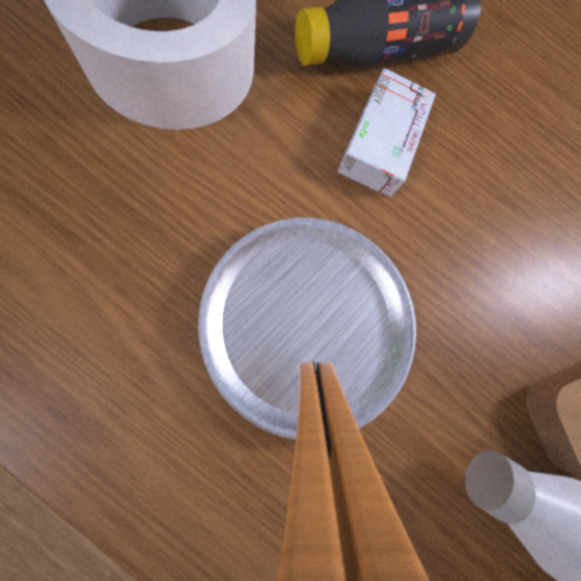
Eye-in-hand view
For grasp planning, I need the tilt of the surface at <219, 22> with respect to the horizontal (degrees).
0°.
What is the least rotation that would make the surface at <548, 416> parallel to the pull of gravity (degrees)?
0°.
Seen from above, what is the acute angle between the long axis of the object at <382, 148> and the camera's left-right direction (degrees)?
67°.
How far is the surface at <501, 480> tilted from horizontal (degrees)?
90°.
